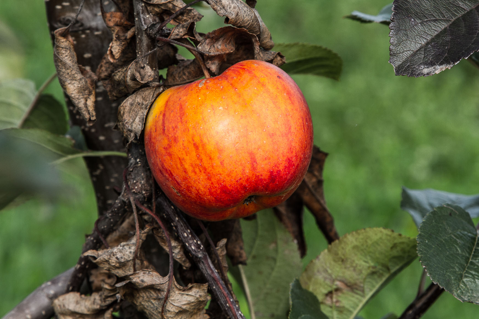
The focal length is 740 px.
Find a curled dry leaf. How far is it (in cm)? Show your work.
Position in the image: (317, 195)
Edges: (314, 146), (329, 242)
Apparent size = sqrt((329 - 314)^2 + (242 - 146)^2) = 97 px
True size: about 5.4 cm
Distance = focal length * true size / apparent size = 740 * 5.4 / 97 = 41.2 cm
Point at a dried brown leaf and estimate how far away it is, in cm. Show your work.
Position in the image: (75, 76)
Edges: (56, 30), (92, 122)
Apparent size = sqrt((92 - 56)^2 + (122 - 30)^2) = 99 px
True size: about 4.6 cm
Distance = focal length * true size / apparent size = 740 * 4.6 / 99 = 34.4 cm
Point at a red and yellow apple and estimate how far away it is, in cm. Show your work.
Position in the image: (229, 142)
Edges: (152, 173), (308, 108)
Apparent size = sqrt((308 - 152)^2 + (173 - 108)^2) = 169 px
True size: about 7.1 cm
Distance = focal length * true size / apparent size = 740 * 7.1 / 169 = 31.1 cm
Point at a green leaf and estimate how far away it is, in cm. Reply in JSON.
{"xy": [475, 256], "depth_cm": 34.4}
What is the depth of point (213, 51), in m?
0.32
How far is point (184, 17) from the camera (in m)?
0.33
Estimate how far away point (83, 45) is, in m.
0.40
